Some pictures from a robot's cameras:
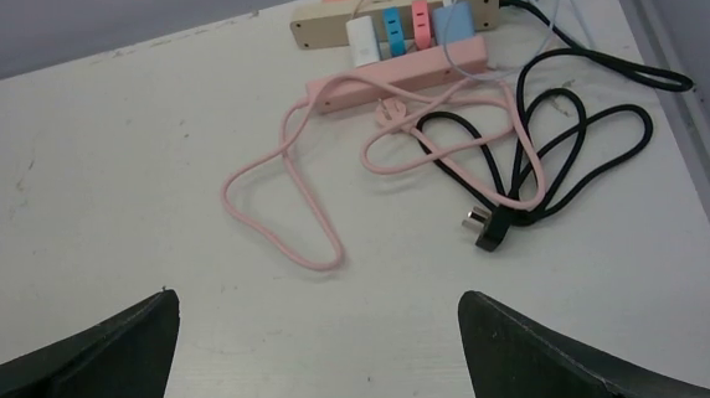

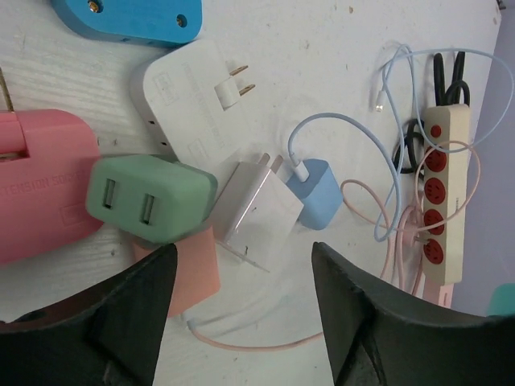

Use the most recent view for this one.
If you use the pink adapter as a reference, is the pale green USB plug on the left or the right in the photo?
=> right
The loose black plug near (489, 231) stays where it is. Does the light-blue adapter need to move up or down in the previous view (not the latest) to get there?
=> down
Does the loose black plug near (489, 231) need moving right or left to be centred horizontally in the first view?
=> left
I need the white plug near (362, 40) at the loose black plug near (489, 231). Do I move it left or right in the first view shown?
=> right
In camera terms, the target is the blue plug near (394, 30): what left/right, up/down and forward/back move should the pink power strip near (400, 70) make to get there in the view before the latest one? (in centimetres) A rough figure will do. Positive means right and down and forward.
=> (-1, -5, +1)
